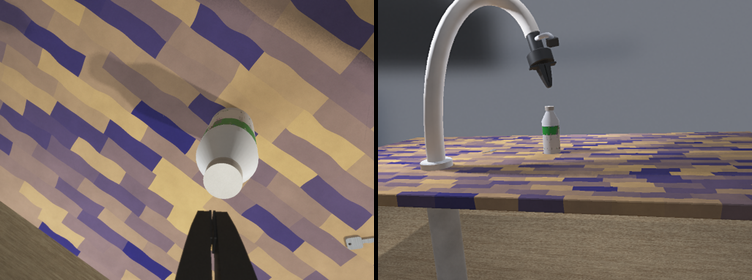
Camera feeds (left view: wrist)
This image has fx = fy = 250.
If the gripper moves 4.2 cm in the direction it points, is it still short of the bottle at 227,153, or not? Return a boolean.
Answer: true
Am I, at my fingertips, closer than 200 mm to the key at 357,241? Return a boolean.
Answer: false
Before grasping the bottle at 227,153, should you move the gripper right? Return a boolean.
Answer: true
